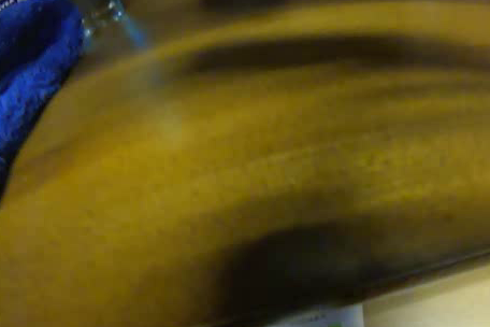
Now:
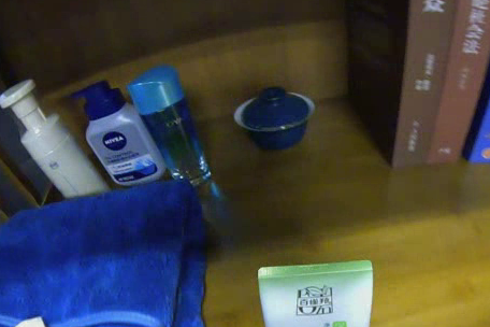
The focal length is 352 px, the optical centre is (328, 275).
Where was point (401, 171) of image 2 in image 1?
out of view
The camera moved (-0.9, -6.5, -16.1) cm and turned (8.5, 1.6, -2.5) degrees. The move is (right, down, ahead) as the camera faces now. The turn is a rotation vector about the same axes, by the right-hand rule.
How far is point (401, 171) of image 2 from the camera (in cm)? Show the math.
Match in image 1: out of view, so can't triangulate
Depth ≈ 30.9 cm
